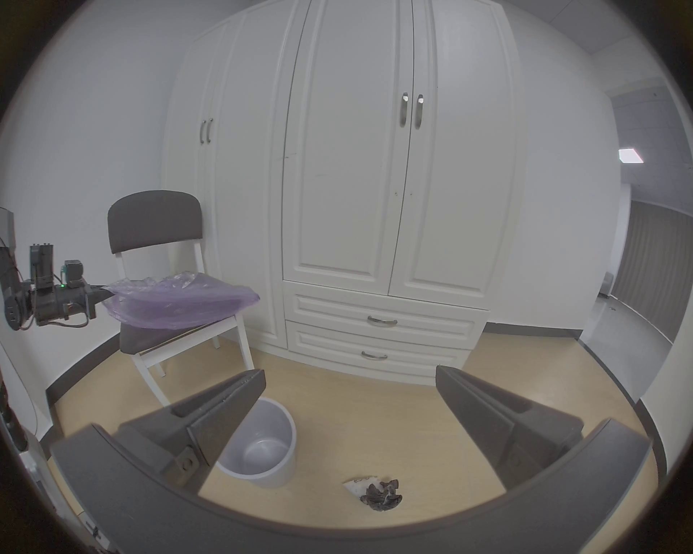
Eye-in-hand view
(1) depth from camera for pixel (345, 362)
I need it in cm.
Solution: approx. 79.5 cm
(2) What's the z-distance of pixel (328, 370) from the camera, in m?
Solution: approx. 0.845 m
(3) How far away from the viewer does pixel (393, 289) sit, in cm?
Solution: approx. 63.4 cm
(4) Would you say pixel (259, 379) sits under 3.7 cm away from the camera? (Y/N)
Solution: N
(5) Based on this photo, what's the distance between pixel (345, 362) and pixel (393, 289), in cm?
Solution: approx. 40.7 cm
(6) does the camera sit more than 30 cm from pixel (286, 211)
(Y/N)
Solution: Y
